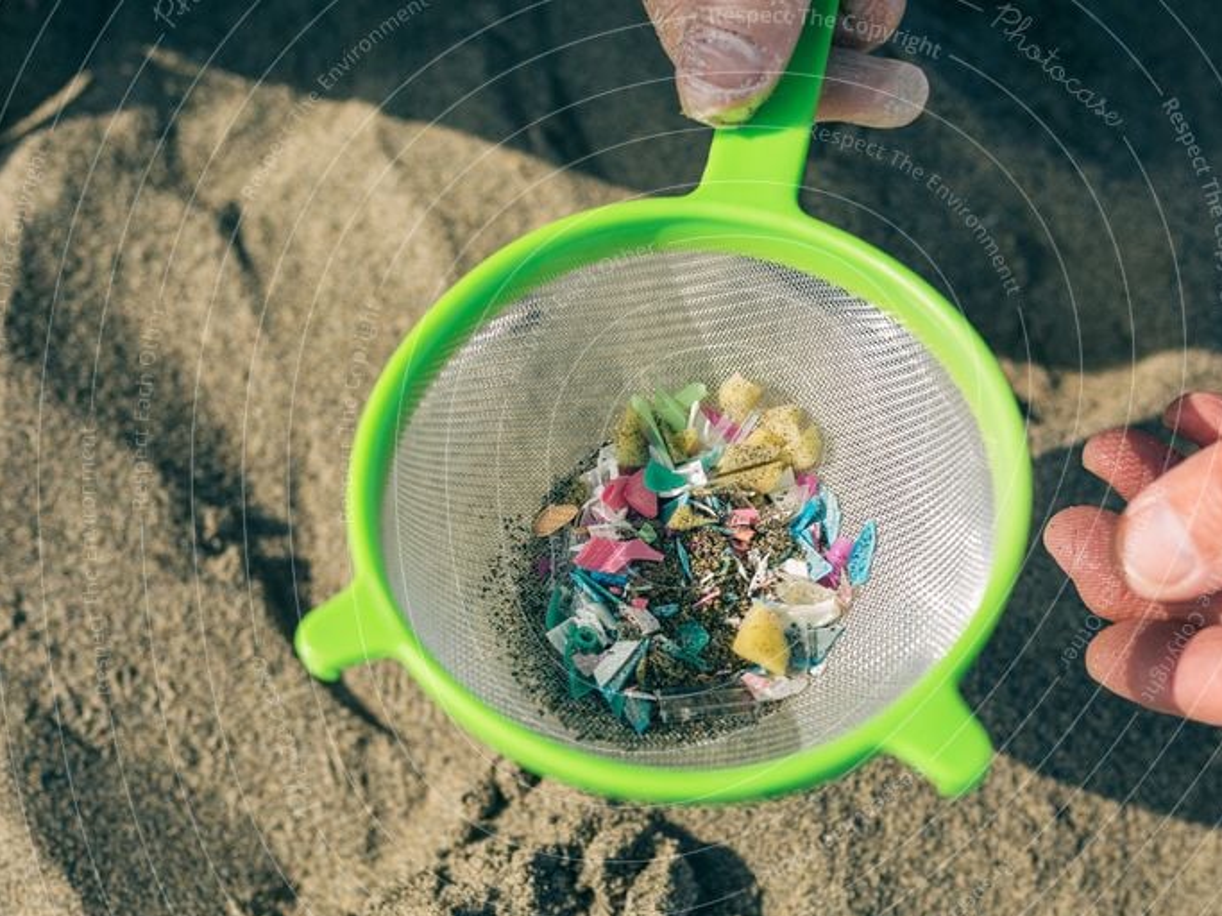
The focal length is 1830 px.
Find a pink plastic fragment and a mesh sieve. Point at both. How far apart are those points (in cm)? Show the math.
Pink plastic fragment: at (614, 555), depth ≈ 35.5 cm
Mesh sieve: at (650, 347), depth ≈ 36.4 cm
Difference across the image ≈ 4.2 cm
Depth difference = 36.4 - 35.5 = 0.9 cm
Straight-line distance = sqrt(difference across the image^2 + depth difference^2) = sqrt(4.2^2 + 0.9^2) = 4.3 cm
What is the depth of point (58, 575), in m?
0.378
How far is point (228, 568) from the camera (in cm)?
38.1
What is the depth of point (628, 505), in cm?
36.0
